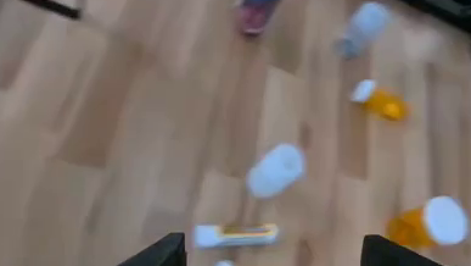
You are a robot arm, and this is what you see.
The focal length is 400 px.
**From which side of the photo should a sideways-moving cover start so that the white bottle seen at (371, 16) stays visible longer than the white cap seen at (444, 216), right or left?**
Right.

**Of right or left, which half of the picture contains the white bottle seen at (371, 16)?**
Right.

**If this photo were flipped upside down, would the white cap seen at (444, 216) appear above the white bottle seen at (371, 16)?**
Yes.

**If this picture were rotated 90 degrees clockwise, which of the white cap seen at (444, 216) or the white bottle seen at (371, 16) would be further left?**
The white cap.

